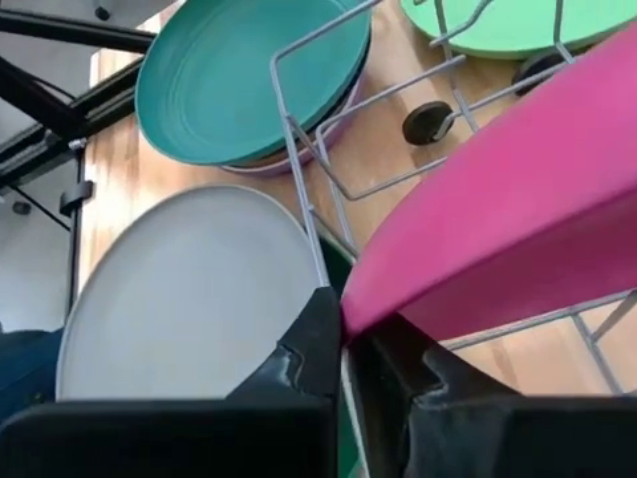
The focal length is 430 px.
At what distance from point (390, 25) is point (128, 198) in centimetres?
36.5

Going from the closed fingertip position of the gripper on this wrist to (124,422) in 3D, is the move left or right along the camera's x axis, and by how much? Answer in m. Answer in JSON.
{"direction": "left", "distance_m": 0.020}

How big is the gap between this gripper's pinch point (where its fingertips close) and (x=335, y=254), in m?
0.266

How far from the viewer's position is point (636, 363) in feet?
0.898

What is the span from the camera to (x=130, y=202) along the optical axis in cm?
51.7

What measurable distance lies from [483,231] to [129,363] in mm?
392

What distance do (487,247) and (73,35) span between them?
579mm

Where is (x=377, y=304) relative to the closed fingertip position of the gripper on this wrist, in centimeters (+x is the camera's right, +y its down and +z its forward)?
(0.6, -0.6, -2.8)

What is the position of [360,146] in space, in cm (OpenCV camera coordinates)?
(4.0, -8.9, 41.7)

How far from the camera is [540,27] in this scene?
369 mm

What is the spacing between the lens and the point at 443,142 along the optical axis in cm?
38.5

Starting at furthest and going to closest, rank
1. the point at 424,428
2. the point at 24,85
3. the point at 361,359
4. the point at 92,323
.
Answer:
the point at 24,85 > the point at 92,323 > the point at 361,359 > the point at 424,428

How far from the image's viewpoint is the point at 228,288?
14.96 inches

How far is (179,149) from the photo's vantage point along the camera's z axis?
410 mm

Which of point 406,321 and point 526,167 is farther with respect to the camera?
point 406,321

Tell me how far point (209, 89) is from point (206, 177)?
94 mm

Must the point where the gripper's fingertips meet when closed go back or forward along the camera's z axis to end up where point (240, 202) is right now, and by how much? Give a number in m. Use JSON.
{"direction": "forward", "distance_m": 0.278}

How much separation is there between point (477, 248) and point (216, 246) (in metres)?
0.351

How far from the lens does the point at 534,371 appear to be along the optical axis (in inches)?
11.53

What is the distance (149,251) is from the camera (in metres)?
0.416

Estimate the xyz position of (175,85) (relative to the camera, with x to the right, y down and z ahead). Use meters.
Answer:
(-0.153, -0.164, 0.452)

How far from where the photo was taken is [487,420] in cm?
4.1

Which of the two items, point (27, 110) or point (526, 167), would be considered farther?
point (27, 110)

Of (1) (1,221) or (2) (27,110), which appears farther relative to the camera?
(1) (1,221)

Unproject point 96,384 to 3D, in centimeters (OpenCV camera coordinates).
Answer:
(-20.2, 13.2, 37.9)

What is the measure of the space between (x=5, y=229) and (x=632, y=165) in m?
2.303

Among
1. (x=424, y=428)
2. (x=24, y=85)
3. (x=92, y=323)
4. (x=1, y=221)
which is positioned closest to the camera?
(x=424, y=428)
